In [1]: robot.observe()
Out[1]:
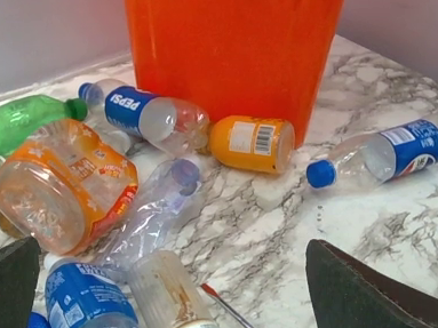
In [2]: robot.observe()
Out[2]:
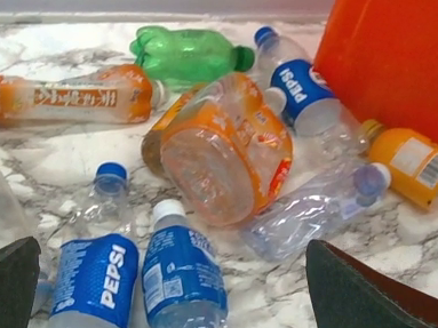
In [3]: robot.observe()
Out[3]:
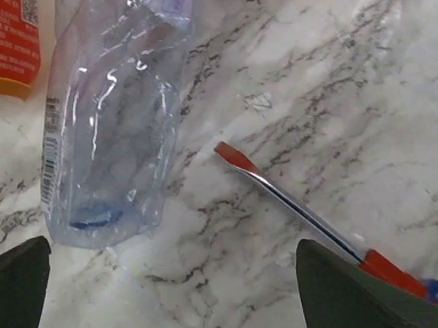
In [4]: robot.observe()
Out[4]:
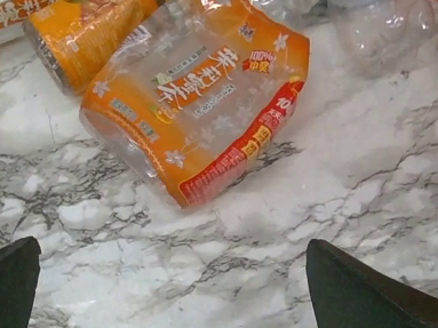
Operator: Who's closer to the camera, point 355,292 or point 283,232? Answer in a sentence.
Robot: Of point 355,292 and point 283,232, the lower depth value goes to point 355,292.
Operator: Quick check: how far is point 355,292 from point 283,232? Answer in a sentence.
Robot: The distance of point 355,292 from point 283,232 is about 21.4cm.
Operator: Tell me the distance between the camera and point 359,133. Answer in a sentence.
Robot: The camera sees point 359,133 at a depth of 34.3cm.
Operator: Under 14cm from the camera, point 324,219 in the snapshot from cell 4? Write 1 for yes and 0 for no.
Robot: 0
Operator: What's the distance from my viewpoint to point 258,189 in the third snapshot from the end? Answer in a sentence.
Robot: From the lens, point 258,189 in the third snapshot from the end is about 38.3cm away.
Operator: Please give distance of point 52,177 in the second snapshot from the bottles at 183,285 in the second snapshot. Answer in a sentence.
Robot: Measured point to point, point 52,177 in the second snapshot and the bottles at 183,285 in the second snapshot are 19.6cm apart.
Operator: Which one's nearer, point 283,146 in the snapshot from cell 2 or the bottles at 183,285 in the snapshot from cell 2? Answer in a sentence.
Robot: Of the bottles at 183,285 in the snapshot from cell 2 and point 283,146 in the snapshot from cell 2, the one nearer the lens is the bottles at 183,285 in the snapshot from cell 2.
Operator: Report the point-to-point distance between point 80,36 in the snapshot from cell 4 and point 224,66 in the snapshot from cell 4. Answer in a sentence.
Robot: The real-world distance between point 80,36 in the snapshot from cell 4 and point 224,66 in the snapshot from cell 4 is approximately 10.1cm.
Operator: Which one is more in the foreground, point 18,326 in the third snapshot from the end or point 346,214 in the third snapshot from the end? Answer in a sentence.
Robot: Of point 18,326 in the third snapshot from the end and point 346,214 in the third snapshot from the end, nearest the camera position is point 18,326 in the third snapshot from the end.
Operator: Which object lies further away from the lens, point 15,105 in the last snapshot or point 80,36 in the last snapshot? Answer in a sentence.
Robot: Comparing point 15,105 in the last snapshot with point 80,36 in the last snapshot, the object at greater depth is point 15,105 in the last snapshot.
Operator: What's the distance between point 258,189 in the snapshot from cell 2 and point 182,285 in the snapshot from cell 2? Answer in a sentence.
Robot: The actual distance between point 258,189 in the snapshot from cell 2 and point 182,285 in the snapshot from cell 2 is close to 10.9cm.
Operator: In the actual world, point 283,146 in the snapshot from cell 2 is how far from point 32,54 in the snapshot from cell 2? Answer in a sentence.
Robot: The distance separating point 283,146 in the snapshot from cell 2 and point 32,54 in the snapshot from cell 2 is roughly 33.4cm.
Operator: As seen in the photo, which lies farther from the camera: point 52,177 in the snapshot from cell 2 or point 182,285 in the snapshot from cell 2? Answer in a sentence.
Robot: From the camera's viewpoint, the farther of point 52,177 in the snapshot from cell 2 and point 182,285 in the snapshot from cell 2 is point 52,177 in the snapshot from cell 2.
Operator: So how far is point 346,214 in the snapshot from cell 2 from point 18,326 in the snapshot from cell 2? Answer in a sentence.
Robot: As the crow flies, point 346,214 in the snapshot from cell 2 to point 18,326 in the snapshot from cell 2 is 36.0cm.
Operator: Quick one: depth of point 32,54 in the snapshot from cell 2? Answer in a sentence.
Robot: The camera depth at point 32,54 in the snapshot from cell 2 is 55.5cm.
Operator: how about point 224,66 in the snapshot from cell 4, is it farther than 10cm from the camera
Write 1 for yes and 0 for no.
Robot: 1
